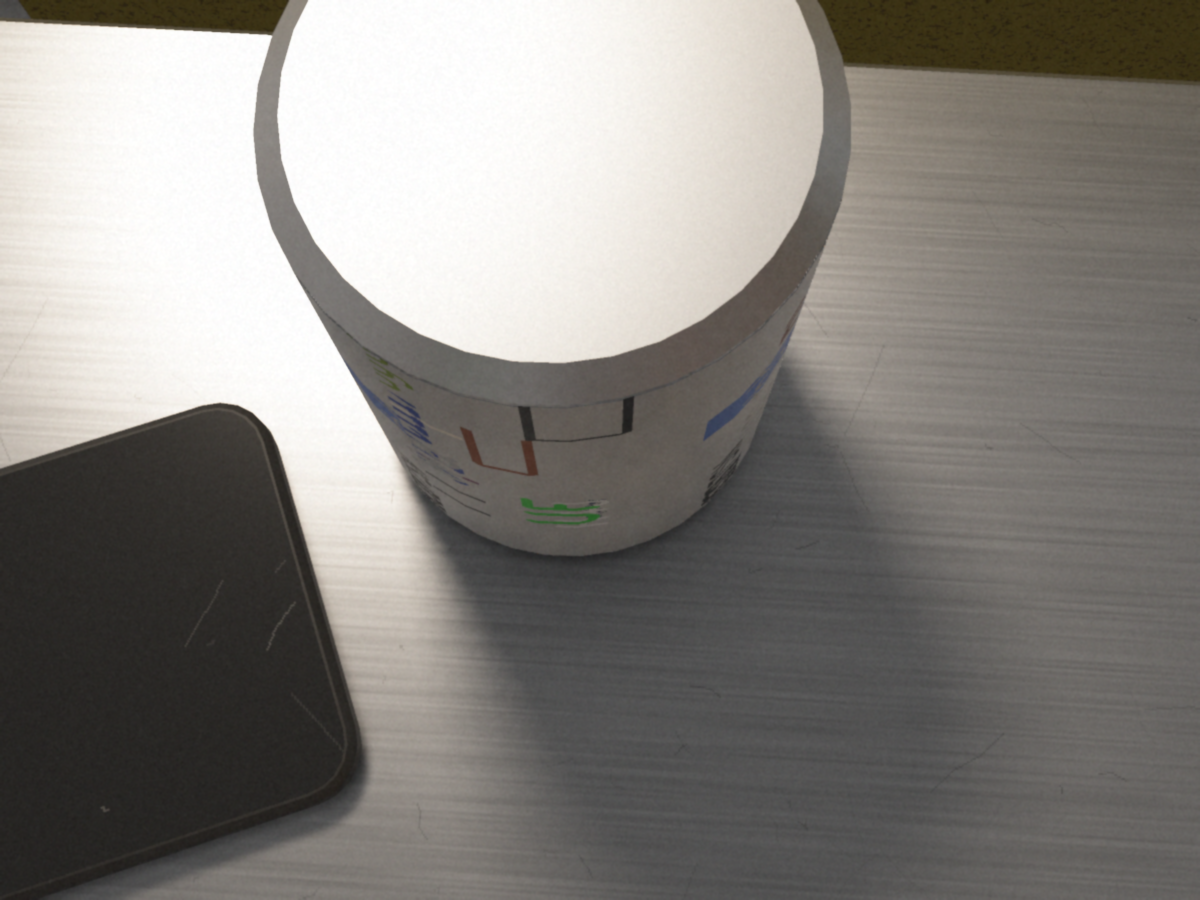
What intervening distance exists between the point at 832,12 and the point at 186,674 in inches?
21.63

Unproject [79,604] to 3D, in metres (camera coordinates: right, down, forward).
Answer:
(-0.093, 0.028, 0.272)

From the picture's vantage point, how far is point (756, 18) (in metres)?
0.19

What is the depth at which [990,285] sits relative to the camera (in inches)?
11.61

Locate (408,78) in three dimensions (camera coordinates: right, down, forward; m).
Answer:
(-0.023, -0.045, 0.185)

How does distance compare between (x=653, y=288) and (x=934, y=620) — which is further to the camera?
(x=934, y=620)

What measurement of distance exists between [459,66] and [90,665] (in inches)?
5.51

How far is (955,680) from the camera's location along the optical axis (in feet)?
0.91

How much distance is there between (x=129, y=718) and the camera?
26.7cm

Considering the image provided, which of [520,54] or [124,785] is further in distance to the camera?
[124,785]

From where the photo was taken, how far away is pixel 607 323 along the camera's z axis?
178mm

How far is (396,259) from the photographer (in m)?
0.18

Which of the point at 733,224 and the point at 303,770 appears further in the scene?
the point at 303,770

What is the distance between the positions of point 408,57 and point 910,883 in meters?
0.17

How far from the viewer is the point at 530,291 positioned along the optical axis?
0.18 meters

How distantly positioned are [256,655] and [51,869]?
1.94 inches

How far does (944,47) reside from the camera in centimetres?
74.9
